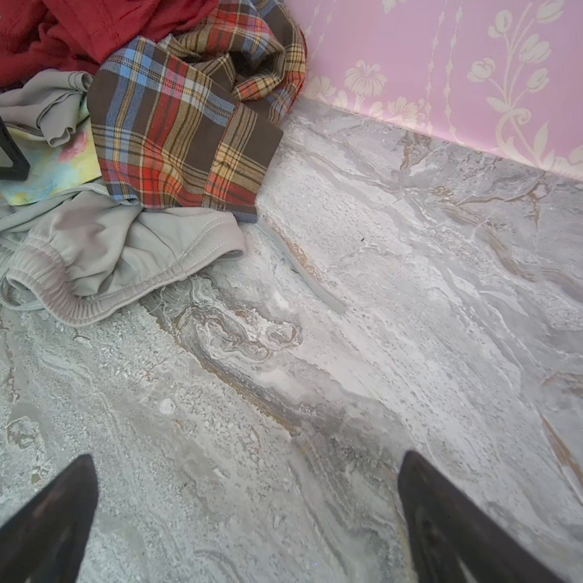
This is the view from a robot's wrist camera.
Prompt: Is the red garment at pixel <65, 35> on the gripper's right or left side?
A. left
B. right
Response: A. left

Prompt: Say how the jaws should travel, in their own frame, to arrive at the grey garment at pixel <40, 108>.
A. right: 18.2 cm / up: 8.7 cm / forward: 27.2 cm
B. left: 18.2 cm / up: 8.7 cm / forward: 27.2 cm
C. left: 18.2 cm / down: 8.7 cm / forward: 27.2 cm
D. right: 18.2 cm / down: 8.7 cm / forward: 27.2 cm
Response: B. left: 18.2 cm / up: 8.7 cm / forward: 27.2 cm

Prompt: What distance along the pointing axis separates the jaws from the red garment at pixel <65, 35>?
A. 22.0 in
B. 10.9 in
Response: B. 10.9 in

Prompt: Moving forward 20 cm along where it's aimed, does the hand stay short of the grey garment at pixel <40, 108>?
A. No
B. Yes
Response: B. Yes

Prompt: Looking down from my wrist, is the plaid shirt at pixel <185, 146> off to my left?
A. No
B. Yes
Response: B. Yes

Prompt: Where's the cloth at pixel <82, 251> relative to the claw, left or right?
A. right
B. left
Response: B. left

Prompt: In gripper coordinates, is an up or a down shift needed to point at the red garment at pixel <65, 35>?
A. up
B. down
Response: A. up

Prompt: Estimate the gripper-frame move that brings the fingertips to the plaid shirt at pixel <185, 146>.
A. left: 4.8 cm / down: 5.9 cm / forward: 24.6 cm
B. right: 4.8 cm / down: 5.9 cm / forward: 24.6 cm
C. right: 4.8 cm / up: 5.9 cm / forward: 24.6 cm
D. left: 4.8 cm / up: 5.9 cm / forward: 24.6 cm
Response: D. left: 4.8 cm / up: 5.9 cm / forward: 24.6 cm

